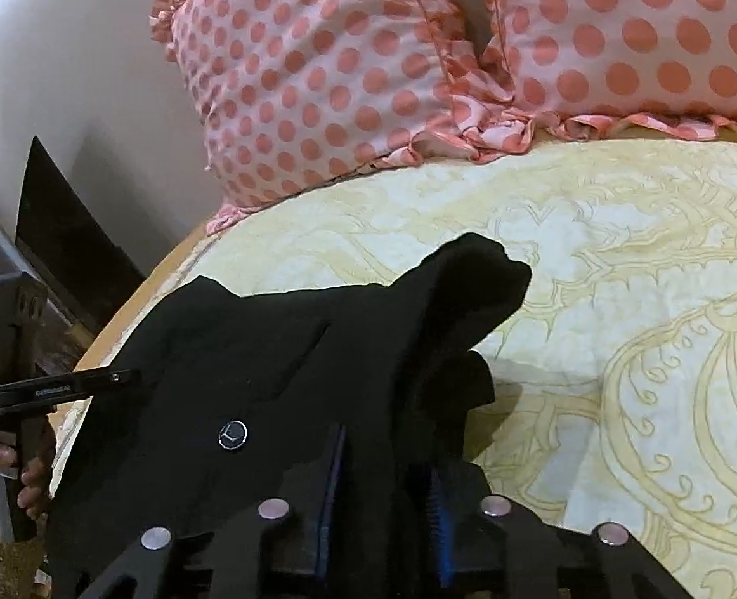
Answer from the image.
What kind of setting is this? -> A bedroom, on a bed
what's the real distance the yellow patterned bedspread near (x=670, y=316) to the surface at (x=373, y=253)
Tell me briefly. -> ~20.0 centimeters
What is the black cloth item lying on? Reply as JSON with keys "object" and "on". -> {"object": "black cloth item", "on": "yellow patterned bedspread"}
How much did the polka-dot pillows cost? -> I can't tell the pillows' price from the photo.
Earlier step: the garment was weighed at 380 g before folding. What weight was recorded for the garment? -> The garment's recorded weight was 380 g.
